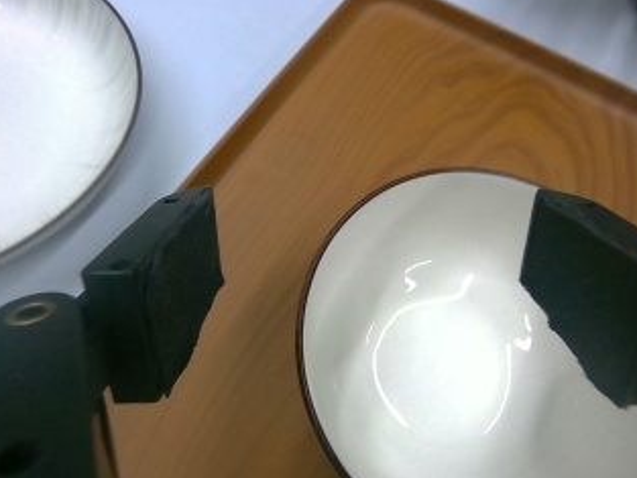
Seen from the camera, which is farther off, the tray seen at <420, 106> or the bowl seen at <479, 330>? The tray.
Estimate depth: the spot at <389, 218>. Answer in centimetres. About 15.3 centimetres from the camera.
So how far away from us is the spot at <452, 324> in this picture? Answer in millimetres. It's 180 millimetres away.
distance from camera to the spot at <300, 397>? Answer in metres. Roughly 0.177 metres.
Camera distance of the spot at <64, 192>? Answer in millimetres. Close to 201 millimetres.
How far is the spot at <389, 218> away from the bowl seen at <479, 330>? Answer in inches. My estimate is 2.6 inches.
